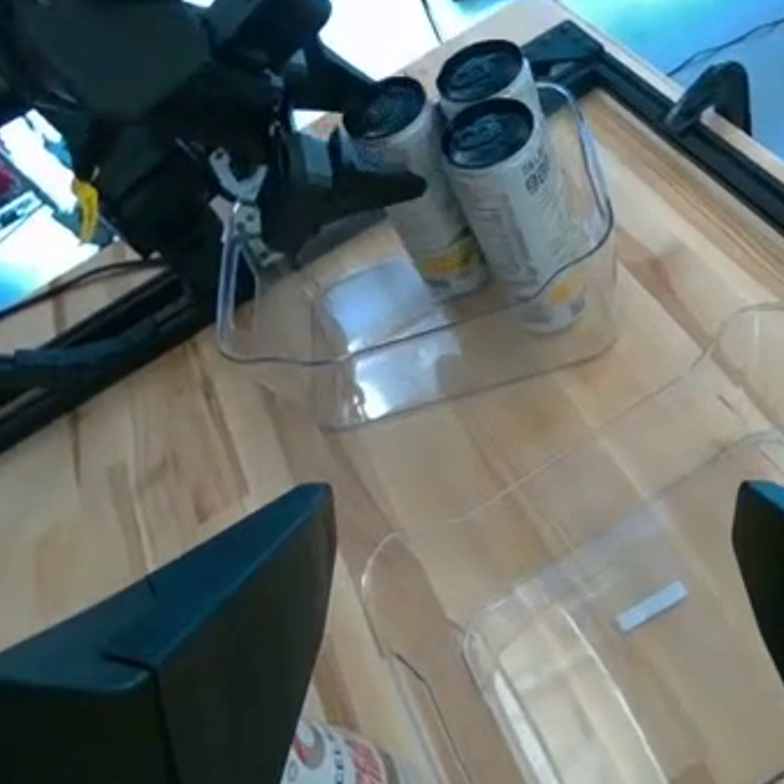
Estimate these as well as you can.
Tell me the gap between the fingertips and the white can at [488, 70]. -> 15.2 inches
